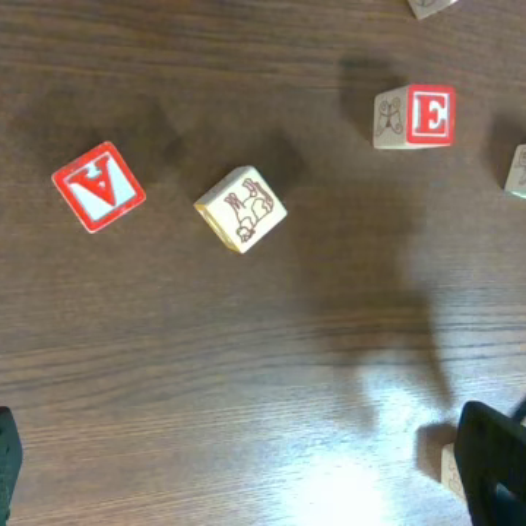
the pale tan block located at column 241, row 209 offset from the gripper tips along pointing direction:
14.4 centimetres.
